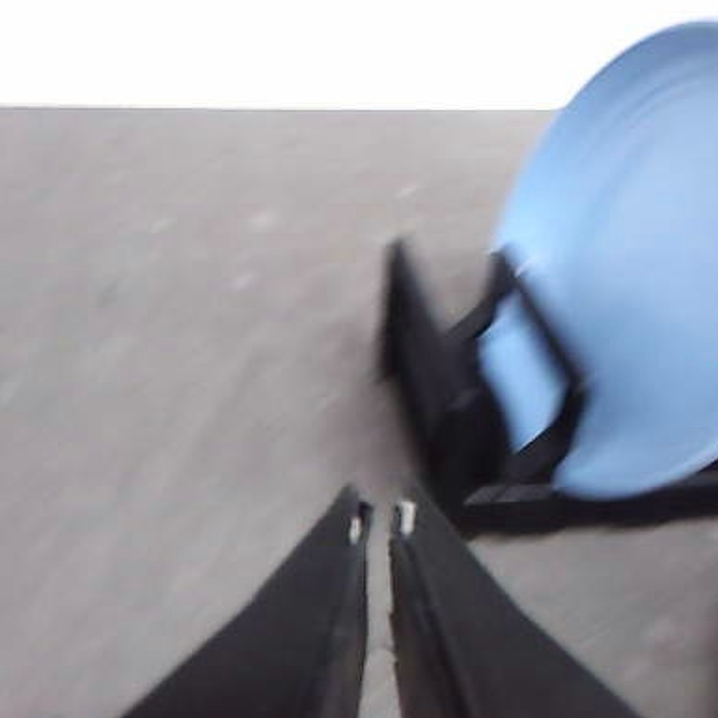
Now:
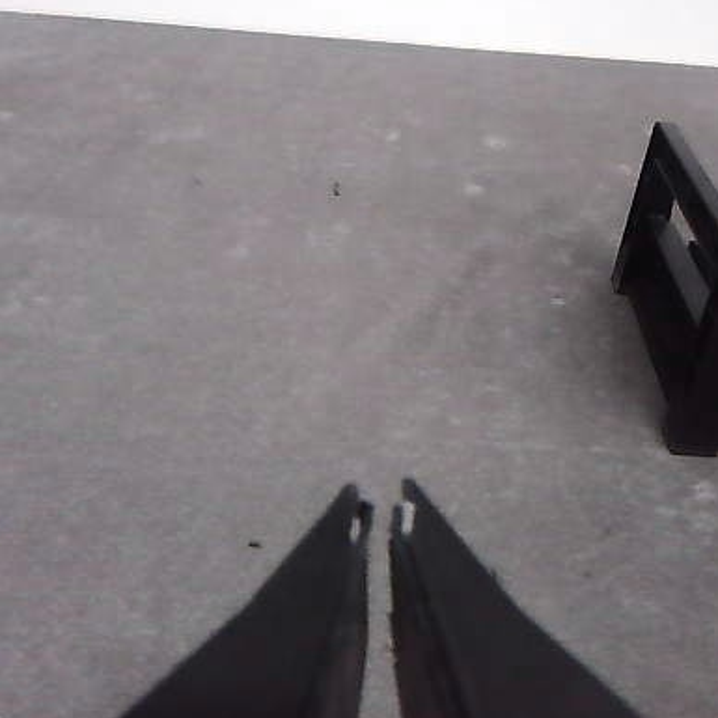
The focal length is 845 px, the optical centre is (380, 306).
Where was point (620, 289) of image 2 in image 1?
[382, 380]
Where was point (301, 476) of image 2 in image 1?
[93, 648]
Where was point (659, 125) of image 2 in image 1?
[397, 243]
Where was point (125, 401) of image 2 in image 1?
out of view
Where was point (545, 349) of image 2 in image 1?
[319, 456]
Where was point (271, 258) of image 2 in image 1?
[44, 394]
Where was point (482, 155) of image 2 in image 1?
[250, 239]
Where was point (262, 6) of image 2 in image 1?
[9, 80]
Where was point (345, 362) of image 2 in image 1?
[129, 506]
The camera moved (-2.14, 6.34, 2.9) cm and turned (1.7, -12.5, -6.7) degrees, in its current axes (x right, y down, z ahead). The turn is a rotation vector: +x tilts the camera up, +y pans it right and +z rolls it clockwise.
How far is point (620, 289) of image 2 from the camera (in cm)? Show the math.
Same point in image 1: (382, 380)
Lens distortion: small
With the camera's turn undone = (382, 380) rotated by (-1.7, 12.5, 6.7) degrees = (559, 418)
Parallax in y = 418 − 289 = 129 px
Pixels from centre = 418 − 306 = 112 px
Depth = (focal length × move down − pixels from centre × move ahead) / parallax = (845 × 6.34 − 112 × 2.9) / 129 = (5357.3 − 324.8) / 129 = 5032.5 / 129 = 39.0 cm
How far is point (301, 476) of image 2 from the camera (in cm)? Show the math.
Same point in image 1: (93, 648)
Lens distortion: small
With the camera's turn undone = (93, 648) rotated by (-1.7, 12.5, 6.7) degrees = (248, 635)
Parallax in y = 635 − 476 = 159 px
Pixels from centre = 635 − 306 = 329 px
Depth = (focal length × move down − pixels from centre × move ahead) / parallax = (845 × 6.34 − 329 × 2.9) / 159 = (5357.3 − 954.1) / 159 = 4403.2 / 159 = 27.7 cm
